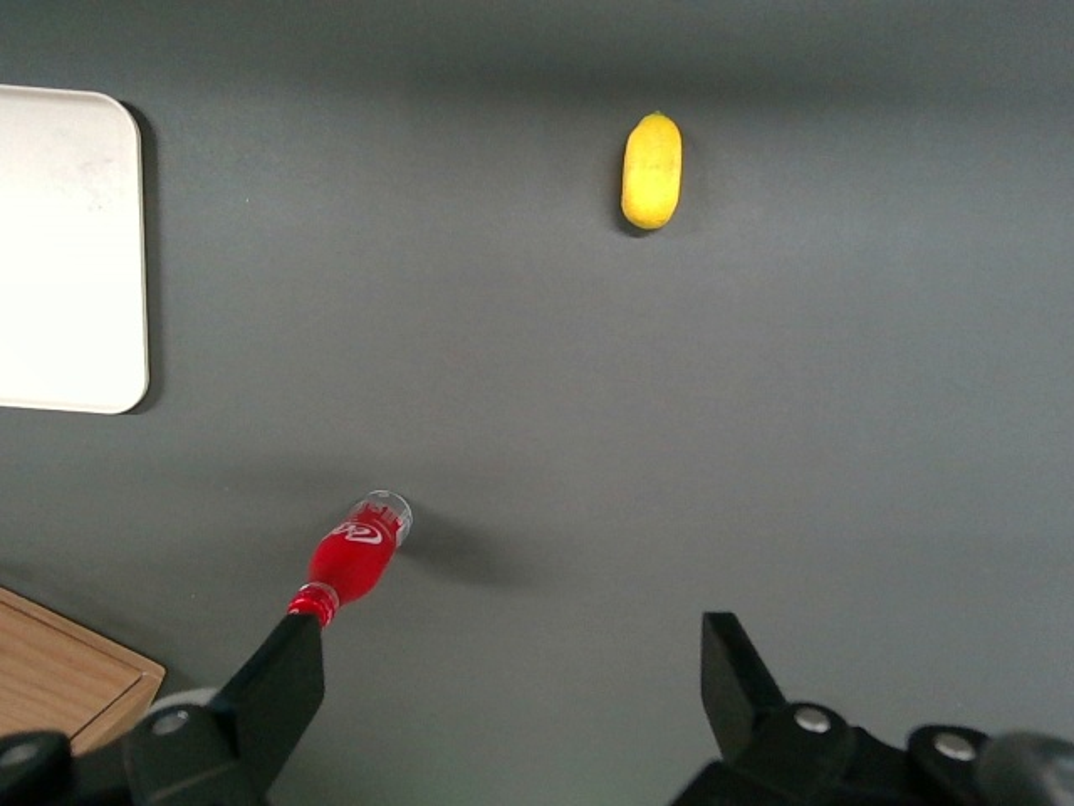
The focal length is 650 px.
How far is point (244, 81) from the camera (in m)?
0.533
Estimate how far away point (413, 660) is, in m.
0.624
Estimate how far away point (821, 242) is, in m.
0.558
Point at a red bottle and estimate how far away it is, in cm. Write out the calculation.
Position in the image: (353, 554)
Endpoints: (322, 540), (380, 577)
Apparent size = √((380 - 322)² + (577 - 540)²) = 69 px
Actual size ≈ 5.1 cm
Depth = focal length × actual size / apparent size = 650 × 5.1 / 69 = 48.0 cm
